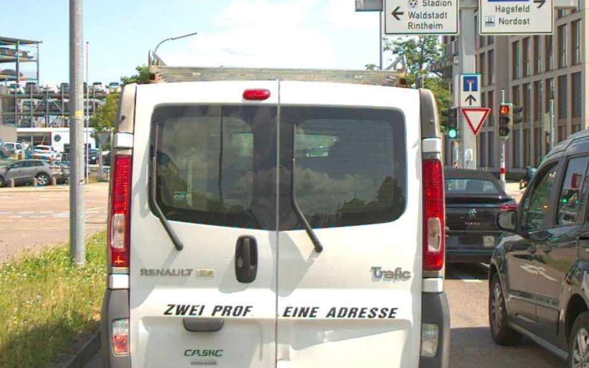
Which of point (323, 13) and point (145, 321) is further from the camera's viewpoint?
point (323, 13)

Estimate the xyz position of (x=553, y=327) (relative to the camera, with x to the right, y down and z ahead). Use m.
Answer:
(1.91, 1.01, 7.62)

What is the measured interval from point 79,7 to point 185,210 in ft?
27.0

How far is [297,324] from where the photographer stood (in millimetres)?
5212

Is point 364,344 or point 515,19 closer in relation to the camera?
point 364,344

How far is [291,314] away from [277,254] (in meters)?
0.31

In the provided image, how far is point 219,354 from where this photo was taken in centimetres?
522

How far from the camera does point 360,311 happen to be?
17.1 feet

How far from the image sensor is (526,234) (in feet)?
28.3

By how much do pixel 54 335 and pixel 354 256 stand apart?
143 inches

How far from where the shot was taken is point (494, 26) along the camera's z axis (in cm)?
2860

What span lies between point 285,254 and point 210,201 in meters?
0.77

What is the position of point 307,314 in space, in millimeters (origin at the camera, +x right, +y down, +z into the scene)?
(63, 627, 5199)

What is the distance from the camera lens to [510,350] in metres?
8.88

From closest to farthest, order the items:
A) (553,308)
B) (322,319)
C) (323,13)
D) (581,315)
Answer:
1. (322,319)
2. (581,315)
3. (553,308)
4. (323,13)

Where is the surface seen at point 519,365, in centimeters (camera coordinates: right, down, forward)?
(179, 138, 825)

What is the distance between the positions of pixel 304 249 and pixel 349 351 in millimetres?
549

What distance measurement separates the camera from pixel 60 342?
25.9 feet

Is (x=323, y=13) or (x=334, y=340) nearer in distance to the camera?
(x=334, y=340)

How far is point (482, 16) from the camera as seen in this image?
1125 inches

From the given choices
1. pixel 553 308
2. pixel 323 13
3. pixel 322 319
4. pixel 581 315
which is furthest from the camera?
pixel 323 13

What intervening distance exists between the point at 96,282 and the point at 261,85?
4.82 metres

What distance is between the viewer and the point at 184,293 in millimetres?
5227
